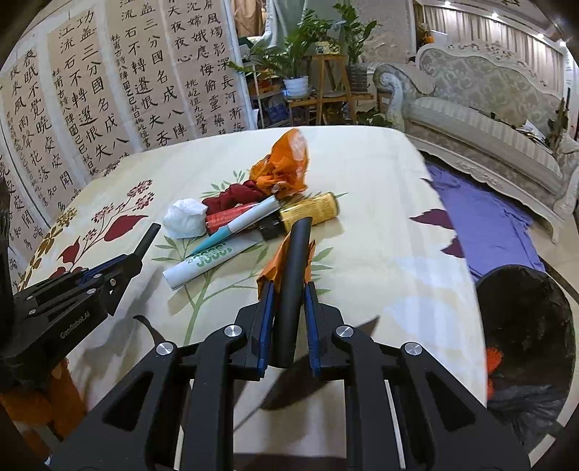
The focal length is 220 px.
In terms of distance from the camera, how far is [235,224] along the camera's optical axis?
0.178m

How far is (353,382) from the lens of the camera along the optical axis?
55 mm

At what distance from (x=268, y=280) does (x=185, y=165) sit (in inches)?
13.02

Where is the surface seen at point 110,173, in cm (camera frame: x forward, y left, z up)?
(45.5, 50.0, 16.9)

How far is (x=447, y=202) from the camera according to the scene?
3.504 feet

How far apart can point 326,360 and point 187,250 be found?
0.177 meters

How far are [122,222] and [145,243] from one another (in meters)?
0.148

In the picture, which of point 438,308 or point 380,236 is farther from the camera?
point 380,236

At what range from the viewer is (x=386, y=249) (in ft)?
0.558

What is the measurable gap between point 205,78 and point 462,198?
5.274 feet

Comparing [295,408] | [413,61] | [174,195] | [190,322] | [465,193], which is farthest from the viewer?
[413,61]

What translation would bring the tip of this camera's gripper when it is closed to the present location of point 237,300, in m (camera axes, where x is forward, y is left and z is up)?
(0.029, 0.040, -0.013)

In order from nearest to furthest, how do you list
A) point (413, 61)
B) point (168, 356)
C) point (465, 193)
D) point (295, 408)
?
point (168, 356) → point (295, 408) → point (465, 193) → point (413, 61)

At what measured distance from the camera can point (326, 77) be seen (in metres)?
1.199

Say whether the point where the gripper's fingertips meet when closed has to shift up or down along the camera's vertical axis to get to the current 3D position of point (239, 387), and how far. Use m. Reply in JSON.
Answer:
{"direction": "down", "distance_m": 0.058}

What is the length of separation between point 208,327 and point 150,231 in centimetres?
10.6

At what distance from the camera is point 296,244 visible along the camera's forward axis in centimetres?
12.9

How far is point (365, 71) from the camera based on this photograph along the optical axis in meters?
1.085

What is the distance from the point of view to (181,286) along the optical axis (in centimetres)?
16.6

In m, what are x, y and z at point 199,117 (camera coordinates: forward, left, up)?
(0.956, 0.457, 0.586)

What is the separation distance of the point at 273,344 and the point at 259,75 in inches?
63.85

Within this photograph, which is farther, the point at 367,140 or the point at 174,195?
the point at 367,140

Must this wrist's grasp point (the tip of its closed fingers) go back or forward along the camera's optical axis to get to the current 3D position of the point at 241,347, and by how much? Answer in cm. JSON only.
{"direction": "back", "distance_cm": 5.5}

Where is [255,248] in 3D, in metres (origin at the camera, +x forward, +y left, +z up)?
(0.193, 0.030, -0.013)

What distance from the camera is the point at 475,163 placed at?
1058 millimetres

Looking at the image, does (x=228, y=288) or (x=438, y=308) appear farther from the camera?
(x=228, y=288)

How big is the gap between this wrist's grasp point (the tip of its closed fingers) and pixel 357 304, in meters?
0.048
